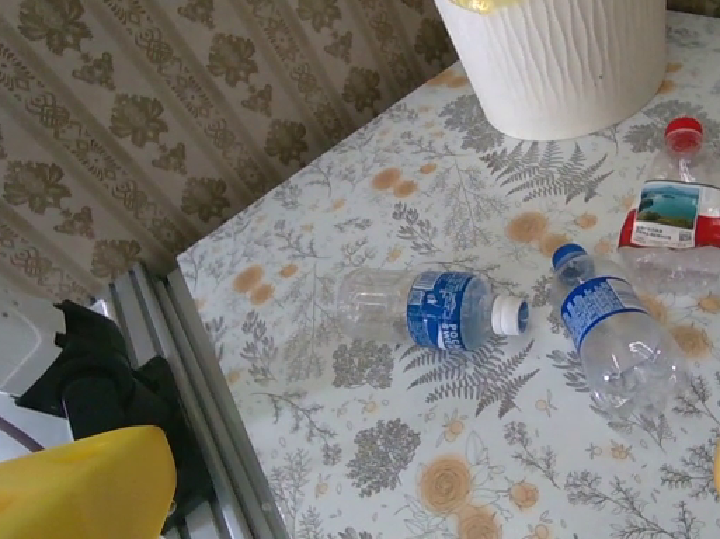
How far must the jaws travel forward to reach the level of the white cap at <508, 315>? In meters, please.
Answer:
0.284m along the approach axis.
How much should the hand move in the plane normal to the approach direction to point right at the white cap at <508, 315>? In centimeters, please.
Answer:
It's 5.5cm right and 15.6cm down.
